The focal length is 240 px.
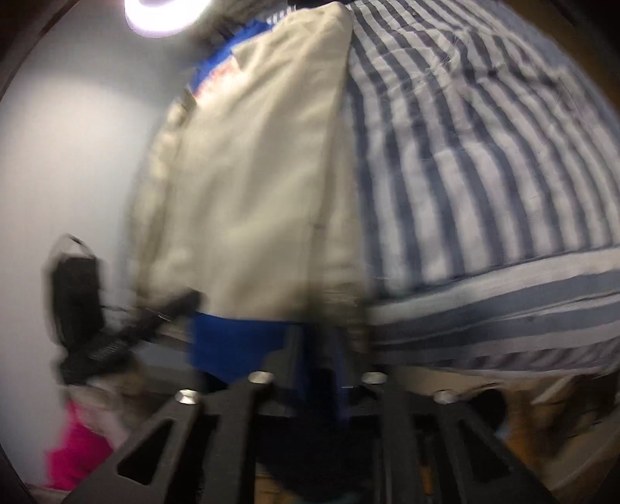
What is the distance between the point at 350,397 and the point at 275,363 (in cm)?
3.4

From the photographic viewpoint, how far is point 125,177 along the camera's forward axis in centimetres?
57.5

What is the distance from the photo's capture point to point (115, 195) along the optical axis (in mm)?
546

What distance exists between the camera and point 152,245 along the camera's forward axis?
11.66 inches

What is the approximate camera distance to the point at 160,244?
279mm

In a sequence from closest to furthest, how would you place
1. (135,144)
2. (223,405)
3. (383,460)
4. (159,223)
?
(383,460) < (223,405) < (159,223) < (135,144)

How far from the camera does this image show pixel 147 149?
63.4cm

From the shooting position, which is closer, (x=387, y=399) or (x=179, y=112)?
(x=387, y=399)

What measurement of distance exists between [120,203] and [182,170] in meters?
0.525

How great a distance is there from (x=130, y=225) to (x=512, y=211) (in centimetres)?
49.8

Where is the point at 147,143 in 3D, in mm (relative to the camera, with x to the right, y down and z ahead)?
(-604, -442, 632)

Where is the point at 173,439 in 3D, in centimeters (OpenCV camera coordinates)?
(-3.9, 5.0, 4.5)

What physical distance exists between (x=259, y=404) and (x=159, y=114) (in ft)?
3.451

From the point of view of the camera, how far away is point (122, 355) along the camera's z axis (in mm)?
167

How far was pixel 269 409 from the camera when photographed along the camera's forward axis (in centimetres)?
6.7

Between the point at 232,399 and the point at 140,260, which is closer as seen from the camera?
the point at 232,399

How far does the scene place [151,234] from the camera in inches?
11.75
